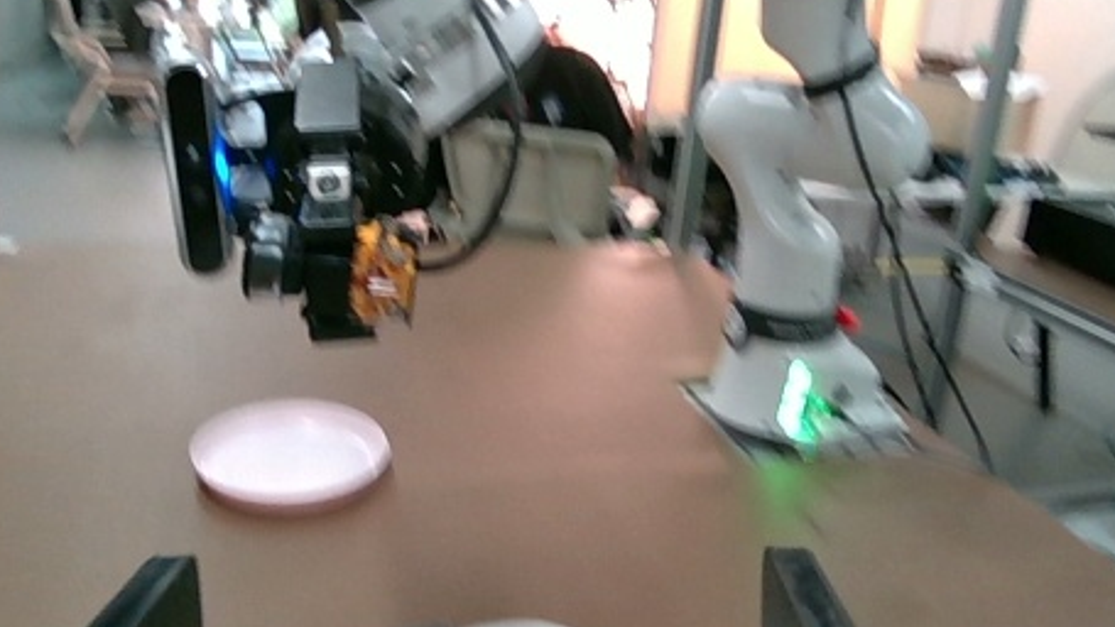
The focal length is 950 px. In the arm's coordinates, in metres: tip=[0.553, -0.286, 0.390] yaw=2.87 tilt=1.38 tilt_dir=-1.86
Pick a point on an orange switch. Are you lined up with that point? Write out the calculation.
Orange switch: at (385, 280)
Where the gripper would land if lowered vertically: below the image
Offset right in the image ≈ -0.071 m
Offset up in the image ≈ 0.355 m
Image right, in the arm's axes = (cos(yaw), sin(yaw)) = (cos(2.87), sin(2.87)) = (-0.963, 0.268)
Image up, in the arm's axes = (-sin(yaw), cos(yaw)) = (-0.268, -0.963)
Move = offset right × image right + offset up × image up = -0.071 × (-0.963, 0.268) + 0.355 × (-0.268, -0.963) = (-0.027, -0.361) m
Target = tip + move = (0.553, -0.286) + (-0.027, -0.361) = (0.526, -0.647) m
Length of the move = √((-0.027)² + (-0.361)²) = 0.362 m
Lined up (within 0.02 m)? 0.362 ≥ 0.02, so no
